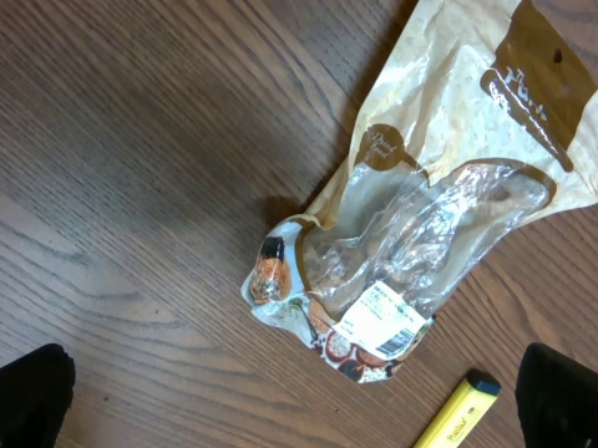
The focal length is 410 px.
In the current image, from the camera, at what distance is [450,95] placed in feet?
0.61

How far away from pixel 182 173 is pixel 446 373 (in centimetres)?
22.7

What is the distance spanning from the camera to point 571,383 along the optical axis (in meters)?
0.07

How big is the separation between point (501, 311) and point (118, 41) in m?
0.28

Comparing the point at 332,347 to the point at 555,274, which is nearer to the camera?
the point at 332,347

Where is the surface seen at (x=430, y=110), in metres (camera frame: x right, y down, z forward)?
(0.061, -0.053, 0.189)

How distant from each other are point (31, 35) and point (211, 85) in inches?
3.30

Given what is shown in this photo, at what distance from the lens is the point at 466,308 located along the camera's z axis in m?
0.27

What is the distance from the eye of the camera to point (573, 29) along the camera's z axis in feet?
0.70

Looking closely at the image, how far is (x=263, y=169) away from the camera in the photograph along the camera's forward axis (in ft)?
0.71

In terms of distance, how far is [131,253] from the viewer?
0.23 metres

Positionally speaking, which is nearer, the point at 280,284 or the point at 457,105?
the point at 457,105

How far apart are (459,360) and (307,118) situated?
0.20 metres

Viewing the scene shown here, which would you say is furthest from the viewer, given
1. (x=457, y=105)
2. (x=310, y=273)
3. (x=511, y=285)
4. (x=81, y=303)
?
(x=511, y=285)

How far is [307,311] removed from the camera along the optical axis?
0.23 meters

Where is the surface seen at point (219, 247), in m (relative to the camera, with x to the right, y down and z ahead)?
(-0.046, 0.013, 0.231)

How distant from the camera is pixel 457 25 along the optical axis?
0.18 metres
